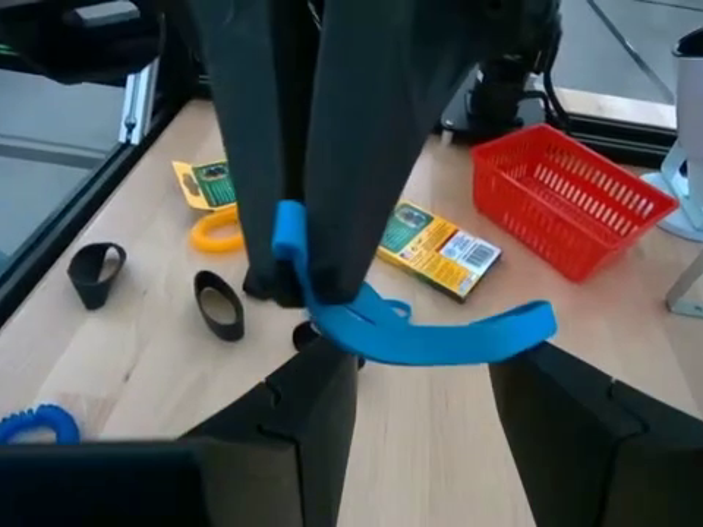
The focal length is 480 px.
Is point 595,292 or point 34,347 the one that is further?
point 595,292

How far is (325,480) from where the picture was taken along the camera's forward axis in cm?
7.4

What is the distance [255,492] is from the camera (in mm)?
45

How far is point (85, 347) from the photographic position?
1.024 feet

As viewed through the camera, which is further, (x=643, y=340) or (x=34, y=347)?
(x=643, y=340)

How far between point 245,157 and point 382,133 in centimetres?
2.0

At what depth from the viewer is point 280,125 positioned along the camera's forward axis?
6.6 centimetres

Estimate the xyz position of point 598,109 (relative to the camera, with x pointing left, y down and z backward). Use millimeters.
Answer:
(-326, -204, -602)

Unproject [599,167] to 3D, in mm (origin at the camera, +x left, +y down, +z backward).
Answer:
(-232, -90, -427)

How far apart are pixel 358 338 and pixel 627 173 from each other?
427 mm

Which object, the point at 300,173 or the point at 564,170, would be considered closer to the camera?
the point at 300,173

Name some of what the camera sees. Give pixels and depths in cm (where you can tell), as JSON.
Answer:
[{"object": "blue flat strip", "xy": [407, 330]}, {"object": "yellow packet", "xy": [438, 242], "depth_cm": 39.2}]

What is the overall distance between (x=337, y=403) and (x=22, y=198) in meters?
1.882

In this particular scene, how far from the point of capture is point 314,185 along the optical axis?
0.211 ft

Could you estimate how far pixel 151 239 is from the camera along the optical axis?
38.5 centimetres

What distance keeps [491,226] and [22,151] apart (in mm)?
1931

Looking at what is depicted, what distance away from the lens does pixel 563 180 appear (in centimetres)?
45.7

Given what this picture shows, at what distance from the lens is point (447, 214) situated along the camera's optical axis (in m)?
0.438
